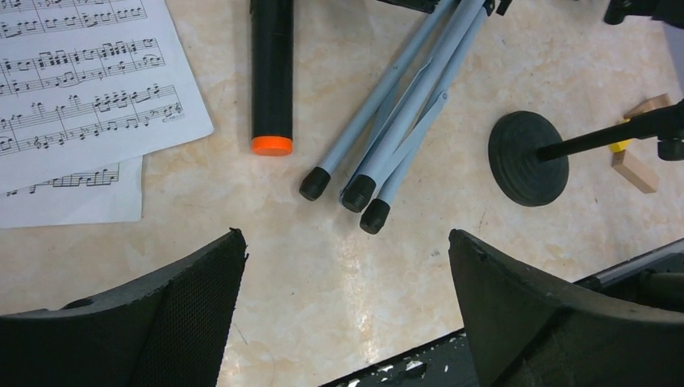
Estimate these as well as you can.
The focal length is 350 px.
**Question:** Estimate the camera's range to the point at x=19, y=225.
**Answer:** 22.5 cm.

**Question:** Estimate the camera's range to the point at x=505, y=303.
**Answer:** 9.7 cm.

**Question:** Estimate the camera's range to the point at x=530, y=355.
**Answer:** 8.4 cm.

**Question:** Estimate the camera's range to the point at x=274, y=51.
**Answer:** 27.3 cm.

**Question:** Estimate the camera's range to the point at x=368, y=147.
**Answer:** 29.1 cm.

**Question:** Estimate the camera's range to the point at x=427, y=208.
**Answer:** 34.9 cm.

